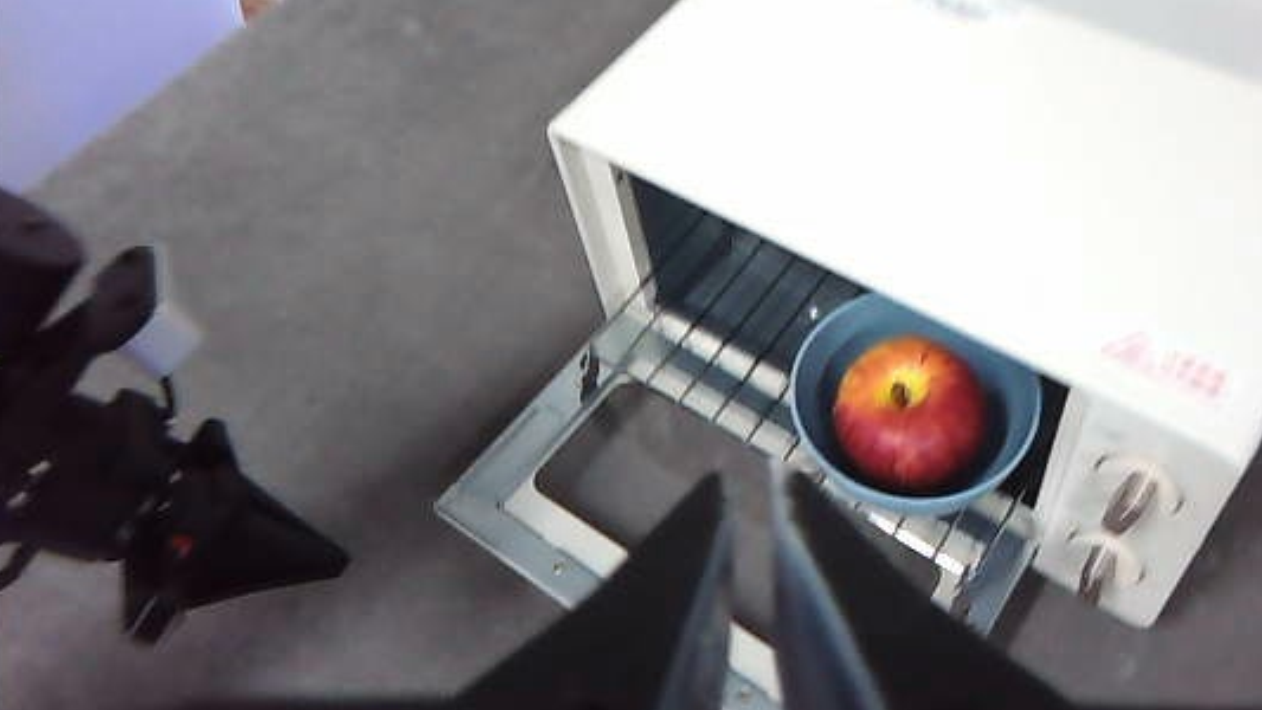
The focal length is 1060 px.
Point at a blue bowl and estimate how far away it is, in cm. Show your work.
Position in the image: (870, 318)
Edge pixels: (797, 360), (1013, 468)
Apparent size = √((1013 - 797)² + (468 - 360)²) = 241 px
True size ≈ 11.5 cm
Distance from the camera = focal length × true size / apparent size = 1060 × 11.5 / 241 = 50.6 cm
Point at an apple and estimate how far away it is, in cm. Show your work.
Position in the image: (912, 410)
Edge pixels: (855, 360), (964, 469)
Apparent size = √((964 - 855)² + (469 - 360)²) = 154 px
True size ≈ 7.2 cm
Distance from the camera = focal length × true size / apparent size = 1060 × 7.2 / 154 = 49.6 cm
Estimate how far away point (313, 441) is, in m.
0.675
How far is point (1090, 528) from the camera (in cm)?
50.5
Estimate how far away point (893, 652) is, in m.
0.086
